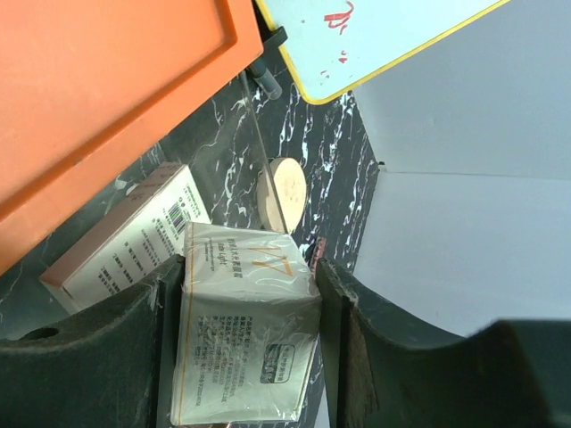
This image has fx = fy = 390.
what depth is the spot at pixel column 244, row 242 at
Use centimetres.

14.6 cm

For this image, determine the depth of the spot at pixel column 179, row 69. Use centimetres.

10.2 cm

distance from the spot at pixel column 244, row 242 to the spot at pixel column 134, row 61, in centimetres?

7.6 cm

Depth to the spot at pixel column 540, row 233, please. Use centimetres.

70.4 cm

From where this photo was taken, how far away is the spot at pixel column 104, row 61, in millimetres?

82 mm

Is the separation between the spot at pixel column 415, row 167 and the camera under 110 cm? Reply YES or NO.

YES

